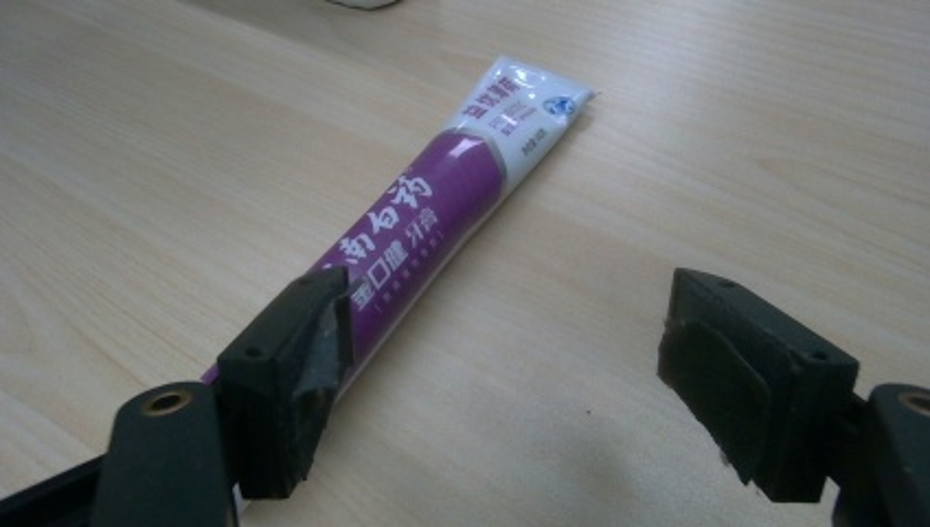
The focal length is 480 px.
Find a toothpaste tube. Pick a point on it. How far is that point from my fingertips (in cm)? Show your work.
Where the fingertips would meet: at (501, 291), depth ≈ 11.2 cm
Toothpaste tube: at (518, 113), depth ≈ 17.5 cm
Ahead = object depth - fingertip depth = 17.5 - 11.2 = 6.3 cm
Right of the fingertips ≈ 1.1 cm
Down from the fingertips ≈ -6.2 cm
Total distance = √(ahead² + right² + down²) = √(6.3² + 1.1² + (-6.2)²) = 8.9 cm
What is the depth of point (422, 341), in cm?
14.8
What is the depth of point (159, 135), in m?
0.203
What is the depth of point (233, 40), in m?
0.240
